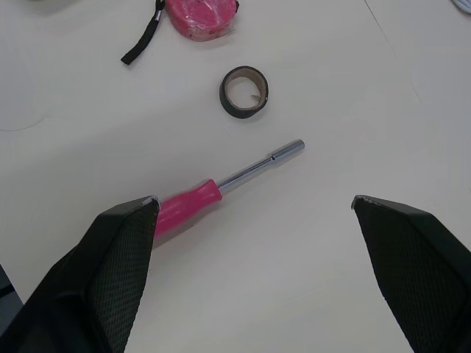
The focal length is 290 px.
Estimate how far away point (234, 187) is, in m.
0.231
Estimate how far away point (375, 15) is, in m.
0.294
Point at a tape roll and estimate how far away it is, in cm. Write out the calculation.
Pixel: (252, 73)
Endpoints: (222, 106), (264, 77)
Span in the image = sqrt((264 - 222)^2 + (106 - 77)^2) = 51 px
Real span: about 4.4 cm
Distance from the camera = focal length * real span / span in the image = 290 * 4.4 / 51 = 25.0 cm
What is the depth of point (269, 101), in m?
0.249
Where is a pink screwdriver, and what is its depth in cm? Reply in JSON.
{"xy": [180, 207], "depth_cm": 20.6}
